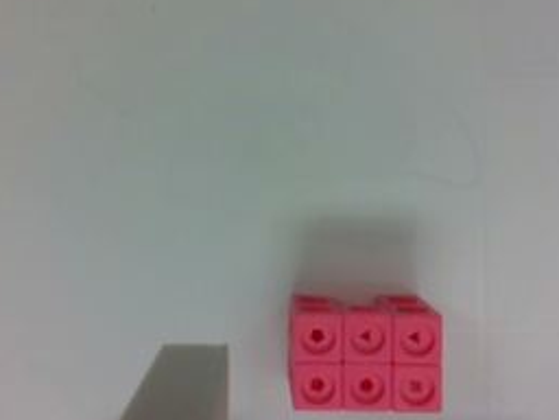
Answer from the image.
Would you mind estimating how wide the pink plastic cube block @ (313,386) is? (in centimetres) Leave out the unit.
2.0
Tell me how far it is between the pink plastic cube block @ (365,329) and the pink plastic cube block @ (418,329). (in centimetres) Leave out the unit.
2.1
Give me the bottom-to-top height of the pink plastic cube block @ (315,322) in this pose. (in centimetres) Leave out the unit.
3.8
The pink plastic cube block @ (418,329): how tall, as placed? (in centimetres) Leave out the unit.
3.8
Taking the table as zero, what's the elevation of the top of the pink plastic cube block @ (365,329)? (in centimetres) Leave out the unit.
3.8
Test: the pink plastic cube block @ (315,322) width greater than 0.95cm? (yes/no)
yes
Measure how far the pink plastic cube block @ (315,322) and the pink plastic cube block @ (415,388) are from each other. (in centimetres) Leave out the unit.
4.9
